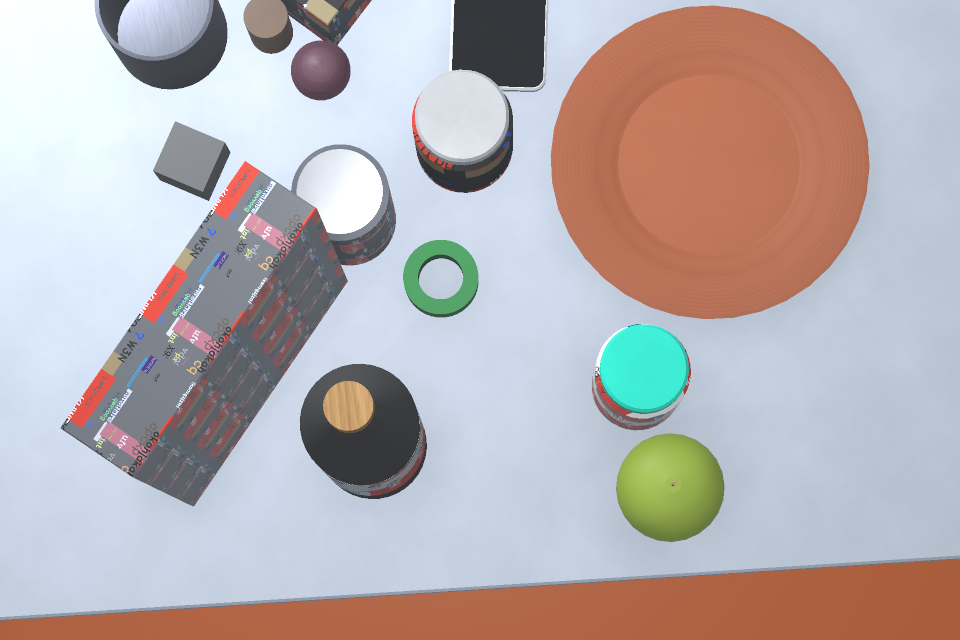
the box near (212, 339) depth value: 1.60 meters
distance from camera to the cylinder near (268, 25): 1.89 meters
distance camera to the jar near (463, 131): 1.82 meters
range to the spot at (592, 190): 1.91 meters
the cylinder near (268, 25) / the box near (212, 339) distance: 0.37 meters
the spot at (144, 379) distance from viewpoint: 1.60 meters
